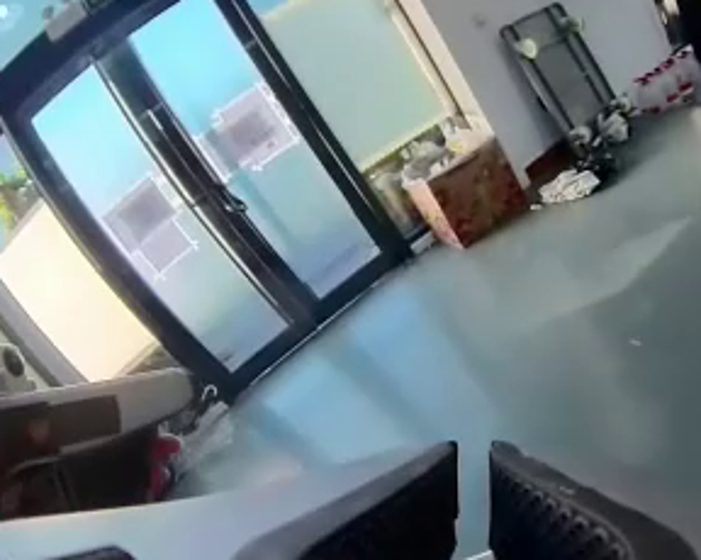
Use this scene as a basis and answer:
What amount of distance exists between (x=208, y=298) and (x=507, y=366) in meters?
2.028

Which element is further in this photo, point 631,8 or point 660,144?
point 631,8

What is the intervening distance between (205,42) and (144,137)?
2.293 ft

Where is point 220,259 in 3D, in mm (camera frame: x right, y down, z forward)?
(-860, -131, 2514)

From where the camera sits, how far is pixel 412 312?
201.9cm

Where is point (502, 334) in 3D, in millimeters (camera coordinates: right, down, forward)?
(583, 223, 1355)

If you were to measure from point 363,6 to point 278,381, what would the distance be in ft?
8.555

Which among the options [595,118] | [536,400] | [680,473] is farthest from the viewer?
[595,118]

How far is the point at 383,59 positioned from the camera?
2.402m

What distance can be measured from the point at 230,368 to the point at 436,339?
1.670 meters

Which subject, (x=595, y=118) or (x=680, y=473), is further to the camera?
(x=595, y=118)

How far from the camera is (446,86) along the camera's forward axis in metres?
2.435

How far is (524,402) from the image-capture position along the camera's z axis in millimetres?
1018

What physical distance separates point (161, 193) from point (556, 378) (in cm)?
243.7

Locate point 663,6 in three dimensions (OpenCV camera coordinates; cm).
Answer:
(325.2, -317.2, 253.1)

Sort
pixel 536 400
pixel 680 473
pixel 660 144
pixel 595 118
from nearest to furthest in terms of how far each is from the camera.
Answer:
1. pixel 680 473
2. pixel 536 400
3. pixel 660 144
4. pixel 595 118

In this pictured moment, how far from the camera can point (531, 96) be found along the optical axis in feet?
7.496

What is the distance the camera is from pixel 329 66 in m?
2.365

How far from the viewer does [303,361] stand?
8.046 feet

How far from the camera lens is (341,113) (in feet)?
8.061

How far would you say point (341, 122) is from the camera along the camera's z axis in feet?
8.108

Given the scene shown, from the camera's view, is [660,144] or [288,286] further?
[288,286]

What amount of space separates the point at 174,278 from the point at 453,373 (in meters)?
1.953
